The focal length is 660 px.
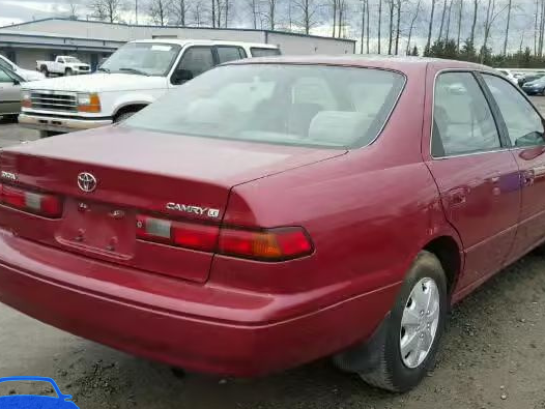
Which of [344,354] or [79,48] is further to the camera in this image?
[79,48]

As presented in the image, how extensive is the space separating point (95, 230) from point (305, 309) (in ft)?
3.09

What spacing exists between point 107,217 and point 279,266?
2.57ft

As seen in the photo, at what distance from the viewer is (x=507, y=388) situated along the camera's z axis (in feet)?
10.7

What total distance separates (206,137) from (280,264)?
106cm

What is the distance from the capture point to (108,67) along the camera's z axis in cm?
1037

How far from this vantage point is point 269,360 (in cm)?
238

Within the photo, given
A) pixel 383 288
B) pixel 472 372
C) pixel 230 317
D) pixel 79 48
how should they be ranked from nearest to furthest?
1. pixel 230 317
2. pixel 383 288
3. pixel 472 372
4. pixel 79 48

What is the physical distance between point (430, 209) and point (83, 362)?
76.6 inches

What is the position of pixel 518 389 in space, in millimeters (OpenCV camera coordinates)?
(1234, 930, 3264)

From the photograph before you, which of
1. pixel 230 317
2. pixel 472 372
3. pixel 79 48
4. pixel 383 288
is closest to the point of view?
pixel 230 317

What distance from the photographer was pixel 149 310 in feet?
7.95

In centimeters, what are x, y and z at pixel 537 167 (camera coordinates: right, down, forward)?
(173, -24, 427)

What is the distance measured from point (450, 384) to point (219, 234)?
1.64 meters

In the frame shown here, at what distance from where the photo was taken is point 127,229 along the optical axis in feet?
8.58

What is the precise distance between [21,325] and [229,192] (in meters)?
2.17

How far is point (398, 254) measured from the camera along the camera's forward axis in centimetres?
282

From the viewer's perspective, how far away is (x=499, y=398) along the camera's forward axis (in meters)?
3.18

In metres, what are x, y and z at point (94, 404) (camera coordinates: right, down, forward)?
(-0.82, 0.93, 3.05)

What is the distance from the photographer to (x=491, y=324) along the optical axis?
4.10 m

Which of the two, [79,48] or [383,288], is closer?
[383,288]

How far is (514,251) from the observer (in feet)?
13.6

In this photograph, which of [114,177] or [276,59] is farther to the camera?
[276,59]
